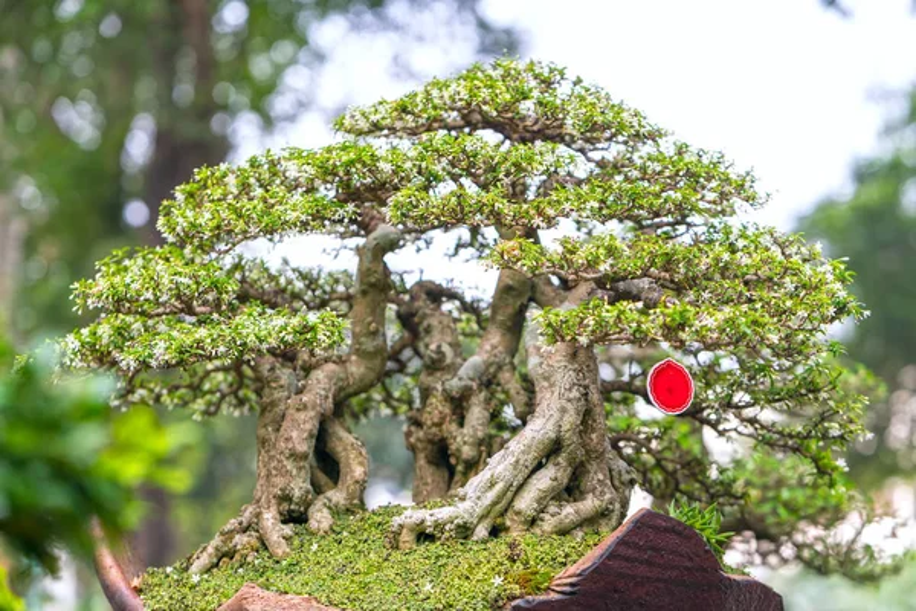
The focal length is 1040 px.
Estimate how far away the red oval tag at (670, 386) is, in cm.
653.9
